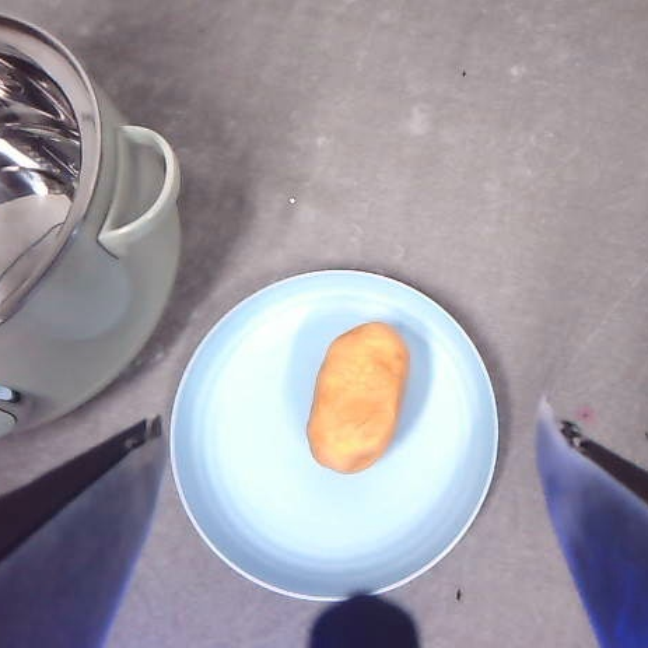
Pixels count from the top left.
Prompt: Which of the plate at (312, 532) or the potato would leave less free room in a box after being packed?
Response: the plate

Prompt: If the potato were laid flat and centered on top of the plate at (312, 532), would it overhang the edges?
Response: no

